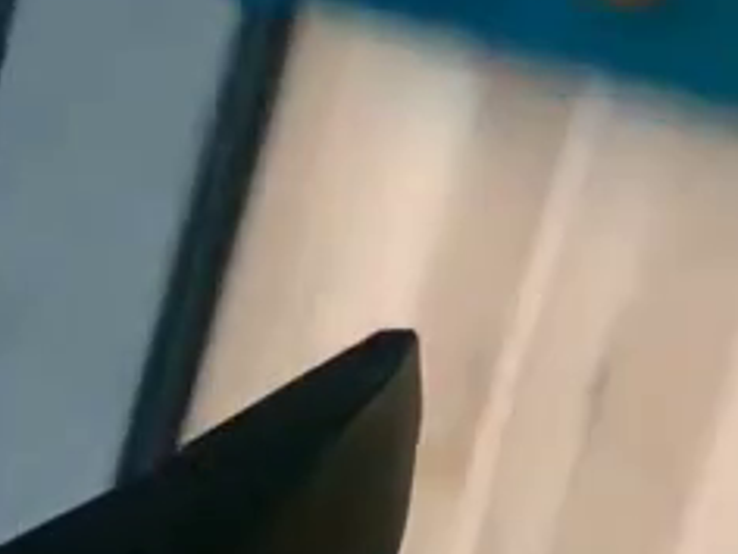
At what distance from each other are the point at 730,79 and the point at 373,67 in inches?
6.35

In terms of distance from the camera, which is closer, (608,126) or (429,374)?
(608,126)

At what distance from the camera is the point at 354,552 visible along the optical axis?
3.63 inches

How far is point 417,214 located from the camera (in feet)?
1.457

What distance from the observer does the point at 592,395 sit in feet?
1.318

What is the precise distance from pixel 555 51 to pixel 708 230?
9.8 centimetres

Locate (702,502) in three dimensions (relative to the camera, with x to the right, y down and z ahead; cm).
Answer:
(12.8, 8.7, 37.8)

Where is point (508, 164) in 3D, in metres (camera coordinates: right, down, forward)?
(0.059, -0.047, 0.421)

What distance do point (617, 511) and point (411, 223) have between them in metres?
0.149

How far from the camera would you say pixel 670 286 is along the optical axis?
0.384 metres

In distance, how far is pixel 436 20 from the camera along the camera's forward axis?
43.6cm

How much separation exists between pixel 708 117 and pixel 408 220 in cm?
13.8

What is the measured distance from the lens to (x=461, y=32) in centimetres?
42.9

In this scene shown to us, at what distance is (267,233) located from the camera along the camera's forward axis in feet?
1.593

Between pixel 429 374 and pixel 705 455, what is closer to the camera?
pixel 705 455

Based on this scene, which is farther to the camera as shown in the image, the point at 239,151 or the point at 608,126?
the point at 239,151

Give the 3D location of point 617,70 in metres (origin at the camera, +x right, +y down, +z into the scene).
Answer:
(0.099, -0.083, 0.393)

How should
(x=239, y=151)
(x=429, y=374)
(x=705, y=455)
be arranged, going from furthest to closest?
(x=239, y=151) > (x=429, y=374) > (x=705, y=455)

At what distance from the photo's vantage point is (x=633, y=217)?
39.2 cm

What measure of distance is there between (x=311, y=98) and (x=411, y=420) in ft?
1.232

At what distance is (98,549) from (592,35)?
1.196ft

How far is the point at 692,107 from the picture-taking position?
378 mm

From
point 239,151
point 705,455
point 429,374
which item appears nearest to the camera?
point 705,455
